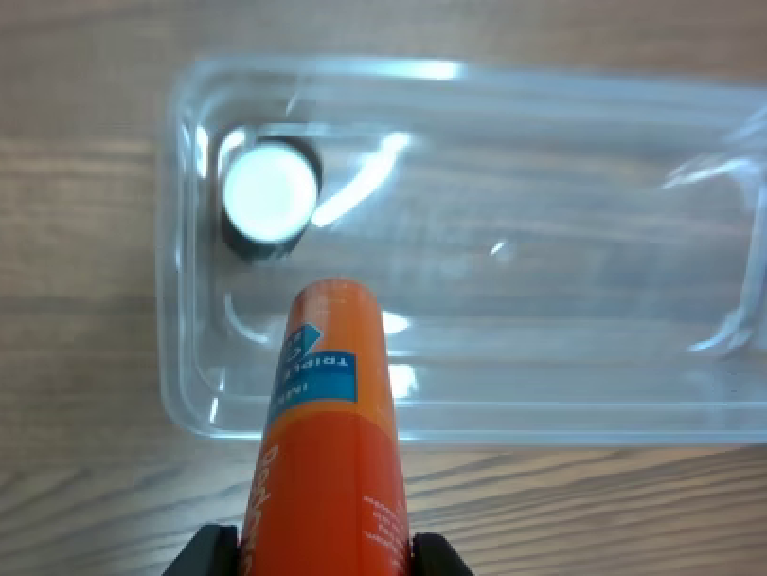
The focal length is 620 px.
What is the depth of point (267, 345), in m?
0.315
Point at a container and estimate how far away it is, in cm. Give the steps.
Location: (629, 243)
Opposite edges: (536, 442), (545, 75)
Size in the image = √((545 − 536)² + (442 − 75)²) = 367 px
True size ≈ 19.3 cm
Distance from the camera = focal length × true size ÷ size in the image = 620 × 19.3 ÷ 367 = 32.6 cm
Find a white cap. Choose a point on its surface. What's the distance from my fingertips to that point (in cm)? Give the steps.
Where the fingertips would meet: pixel (312, 560), depth ≈ 9.5 cm
White cap: pixel (271, 190), depth ≈ 18.8 cm
Ahead = object depth − fingertip depth = 18.8 − 9.5 = 9.3 cm
Right of the fingertips ≈ -1.3 cm
Down from the fingertips ≈ -8.0 cm
Distance = √(ahead² + right² + down²) = √(9.3² + (-1.3)² + (-8.0)²) = 12.3 cm
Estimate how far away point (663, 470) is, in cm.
35.9
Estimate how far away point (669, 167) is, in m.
0.320
